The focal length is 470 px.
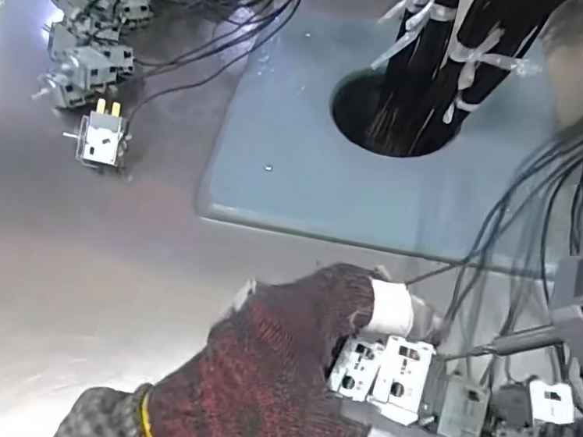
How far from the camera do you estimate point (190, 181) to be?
0.420m

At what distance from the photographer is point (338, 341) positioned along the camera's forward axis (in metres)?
0.247

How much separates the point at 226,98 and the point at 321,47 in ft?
0.431

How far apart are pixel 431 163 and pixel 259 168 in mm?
159

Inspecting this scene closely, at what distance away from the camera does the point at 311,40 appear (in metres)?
0.543

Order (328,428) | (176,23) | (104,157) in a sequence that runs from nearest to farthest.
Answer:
(328,428), (104,157), (176,23)

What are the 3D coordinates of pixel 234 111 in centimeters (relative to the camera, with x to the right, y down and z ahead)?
(-5.8, -10.7, 46.8)

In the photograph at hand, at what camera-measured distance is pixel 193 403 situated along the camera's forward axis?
0.222 m

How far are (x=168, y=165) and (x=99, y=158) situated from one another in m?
0.061

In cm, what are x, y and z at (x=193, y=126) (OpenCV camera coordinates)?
(-9.6, -9.1, 45.7)

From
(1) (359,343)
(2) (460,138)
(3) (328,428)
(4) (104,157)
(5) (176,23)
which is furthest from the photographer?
(5) (176,23)

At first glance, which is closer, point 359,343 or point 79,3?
point 359,343

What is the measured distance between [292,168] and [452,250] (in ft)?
0.511

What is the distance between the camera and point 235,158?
1.412ft

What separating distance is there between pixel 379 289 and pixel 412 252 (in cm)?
16.9

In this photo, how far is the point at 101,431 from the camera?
0.214 meters

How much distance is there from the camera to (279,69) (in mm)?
509

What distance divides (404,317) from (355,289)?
2.6cm

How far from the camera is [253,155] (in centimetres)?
43.3

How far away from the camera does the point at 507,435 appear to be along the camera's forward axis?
254mm

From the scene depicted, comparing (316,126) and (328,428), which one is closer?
(328,428)

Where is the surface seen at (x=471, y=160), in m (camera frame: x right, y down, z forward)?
(0.166, -0.054, 0.439)

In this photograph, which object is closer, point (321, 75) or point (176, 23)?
point (321, 75)
